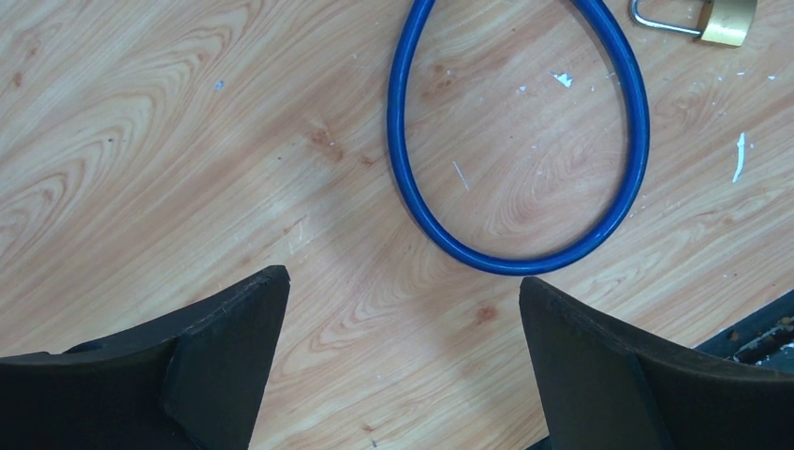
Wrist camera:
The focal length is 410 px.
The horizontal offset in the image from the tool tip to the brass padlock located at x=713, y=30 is 19 centimeters to the right.
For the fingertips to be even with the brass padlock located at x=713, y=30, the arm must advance 18 centimeters.
